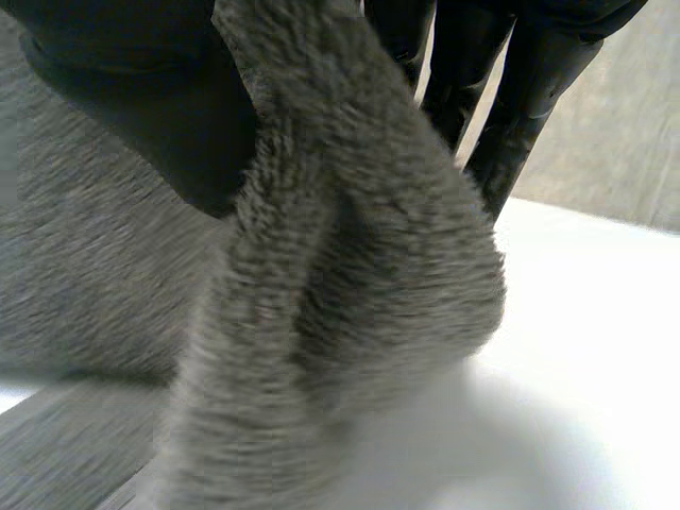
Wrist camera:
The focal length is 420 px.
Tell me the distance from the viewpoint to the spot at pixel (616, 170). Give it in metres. 0.528 metres.
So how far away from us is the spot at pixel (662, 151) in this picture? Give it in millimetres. 488 millimetres.
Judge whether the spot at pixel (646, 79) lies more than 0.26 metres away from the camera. Yes.
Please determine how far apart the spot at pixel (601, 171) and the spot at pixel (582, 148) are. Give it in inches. 1.6 inches.
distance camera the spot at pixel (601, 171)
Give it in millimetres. 541 millimetres.
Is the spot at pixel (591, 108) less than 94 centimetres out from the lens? Yes.
